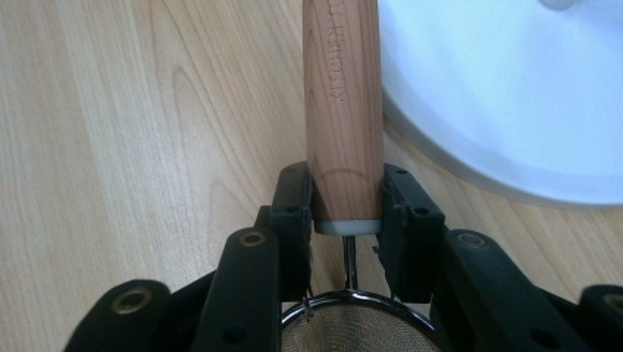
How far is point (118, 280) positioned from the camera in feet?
0.432

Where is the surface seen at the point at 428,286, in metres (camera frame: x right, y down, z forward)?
(0.029, 0.027, 0.078)

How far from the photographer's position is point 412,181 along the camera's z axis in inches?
3.59

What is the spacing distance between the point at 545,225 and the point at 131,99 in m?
0.201

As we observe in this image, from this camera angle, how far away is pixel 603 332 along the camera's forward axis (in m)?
0.053

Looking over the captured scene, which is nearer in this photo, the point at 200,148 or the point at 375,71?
the point at 375,71

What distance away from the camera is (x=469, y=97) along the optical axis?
14.7 cm

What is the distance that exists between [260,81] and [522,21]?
0.133 m

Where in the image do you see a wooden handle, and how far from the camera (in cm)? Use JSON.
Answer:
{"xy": [343, 110], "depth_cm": 9.4}

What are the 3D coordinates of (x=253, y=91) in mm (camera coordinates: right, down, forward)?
(-28, -40, 154)

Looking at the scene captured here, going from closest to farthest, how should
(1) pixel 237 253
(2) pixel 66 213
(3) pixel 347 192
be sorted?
1. (1) pixel 237 253
2. (3) pixel 347 192
3. (2) pixel 66 213

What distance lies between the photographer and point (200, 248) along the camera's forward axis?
13.6 centimetres

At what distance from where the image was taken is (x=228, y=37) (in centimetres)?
16.0

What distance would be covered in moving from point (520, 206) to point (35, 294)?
21.2 cm

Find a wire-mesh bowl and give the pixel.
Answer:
[357, 326]

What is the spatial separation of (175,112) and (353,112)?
95 millimetres

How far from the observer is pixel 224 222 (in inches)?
5.48

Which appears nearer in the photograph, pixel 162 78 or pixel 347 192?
pixel 347 192

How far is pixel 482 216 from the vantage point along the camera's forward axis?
0.144m
